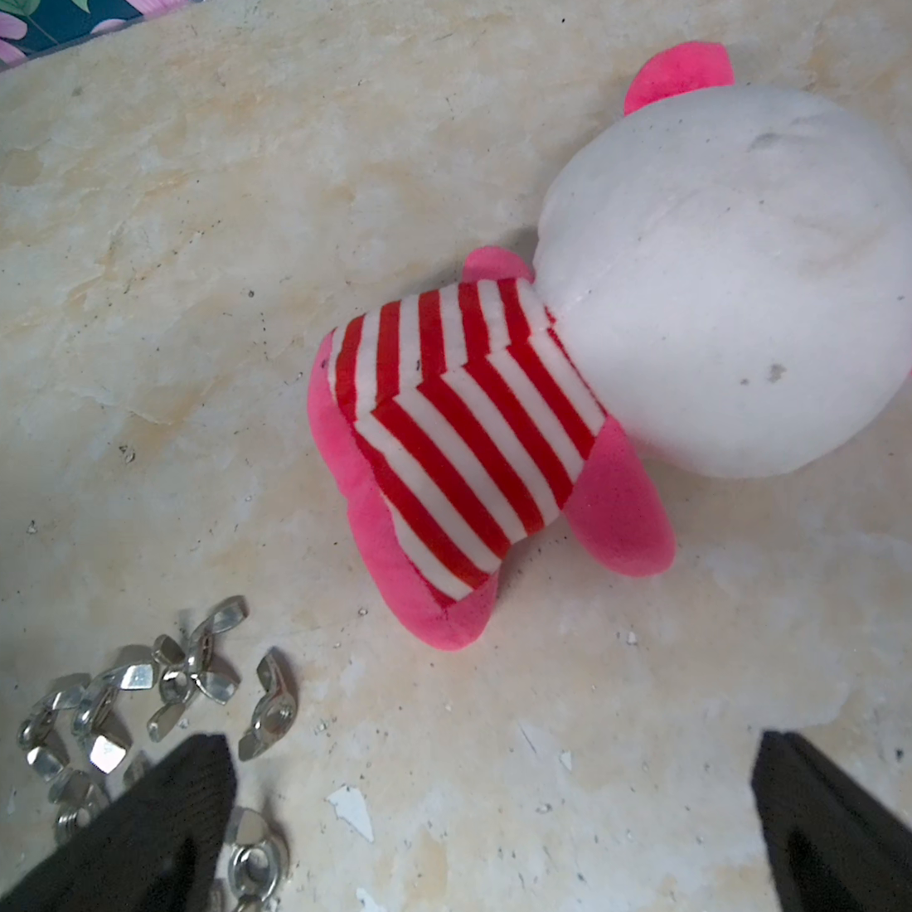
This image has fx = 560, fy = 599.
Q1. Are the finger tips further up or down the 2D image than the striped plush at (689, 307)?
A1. In the 2D image, the finger tips appear further down.

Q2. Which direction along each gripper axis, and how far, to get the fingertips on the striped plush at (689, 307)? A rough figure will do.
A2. In the end effector's own frame, reaching the striped plush at (689, 307) takes a move of 5 centimeters right, 6 centimeters up and 8 centimeters forward.

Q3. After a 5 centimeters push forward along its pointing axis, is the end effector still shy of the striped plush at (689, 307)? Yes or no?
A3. Yes.

